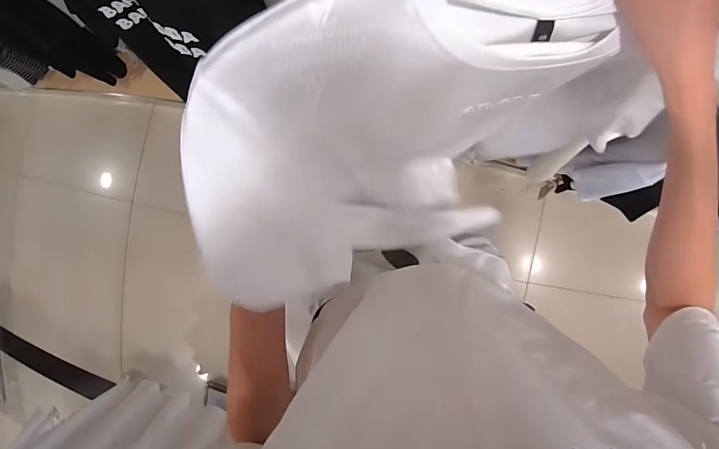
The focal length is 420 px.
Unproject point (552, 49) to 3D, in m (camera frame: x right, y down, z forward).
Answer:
(0.124, -0.117, 0.235)

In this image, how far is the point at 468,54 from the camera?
8.92 inches

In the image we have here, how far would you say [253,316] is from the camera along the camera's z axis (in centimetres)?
37.3

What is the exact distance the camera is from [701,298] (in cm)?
27.1

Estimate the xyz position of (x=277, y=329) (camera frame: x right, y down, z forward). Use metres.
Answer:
(-0.084, 0.103, 0.399)

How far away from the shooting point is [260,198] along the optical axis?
0.292 metres

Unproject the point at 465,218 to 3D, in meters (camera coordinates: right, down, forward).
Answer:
(0.164, -0.009, 0.632)

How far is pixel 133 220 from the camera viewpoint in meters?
1.533

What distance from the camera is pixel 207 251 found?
30.1 cm

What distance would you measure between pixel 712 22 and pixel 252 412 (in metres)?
0.509

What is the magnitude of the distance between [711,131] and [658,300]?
0.180 metres

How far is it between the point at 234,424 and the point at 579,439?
1.099 ft

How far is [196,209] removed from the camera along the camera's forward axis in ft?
0.894

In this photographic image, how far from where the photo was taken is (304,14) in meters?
0.186

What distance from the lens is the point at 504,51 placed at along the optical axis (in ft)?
0.760
